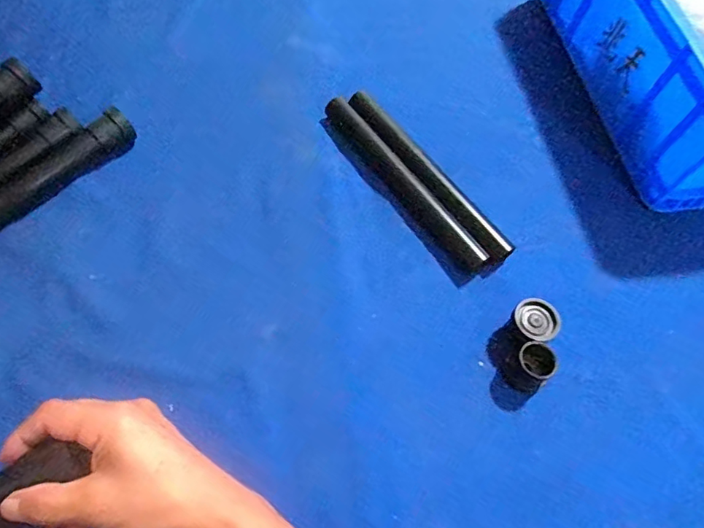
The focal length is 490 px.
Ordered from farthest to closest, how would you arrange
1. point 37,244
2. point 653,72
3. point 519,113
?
point 519,113 → point 653,72 → point 37,244

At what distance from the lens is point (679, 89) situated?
442 millimetres

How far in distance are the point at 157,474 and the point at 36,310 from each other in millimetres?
207

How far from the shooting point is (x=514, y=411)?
1.315 ft

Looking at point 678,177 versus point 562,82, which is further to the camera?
point 562,82

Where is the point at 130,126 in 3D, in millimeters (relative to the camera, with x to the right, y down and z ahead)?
(-216, -133, 469)

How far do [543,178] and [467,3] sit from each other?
278mm

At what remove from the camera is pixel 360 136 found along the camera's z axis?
0.48m

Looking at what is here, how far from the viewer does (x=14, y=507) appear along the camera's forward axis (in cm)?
28.1

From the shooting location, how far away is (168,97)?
19.56 inches

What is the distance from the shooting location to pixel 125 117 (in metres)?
0.47

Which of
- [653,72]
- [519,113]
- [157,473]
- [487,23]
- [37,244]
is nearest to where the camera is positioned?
[157,473]

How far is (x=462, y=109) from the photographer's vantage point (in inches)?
21.24

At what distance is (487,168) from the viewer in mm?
500

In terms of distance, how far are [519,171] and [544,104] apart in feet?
0.33

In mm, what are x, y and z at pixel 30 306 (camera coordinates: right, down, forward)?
(-269, 36, 400)

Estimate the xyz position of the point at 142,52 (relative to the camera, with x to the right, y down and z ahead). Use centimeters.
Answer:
(-22.4, -22.6, 51.8)

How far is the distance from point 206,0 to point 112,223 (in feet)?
1.00

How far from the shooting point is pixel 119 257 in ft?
1.41

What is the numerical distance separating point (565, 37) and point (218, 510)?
0.60 metres

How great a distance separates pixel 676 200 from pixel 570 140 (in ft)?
0.36

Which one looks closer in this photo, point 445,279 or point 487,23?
point 445,279
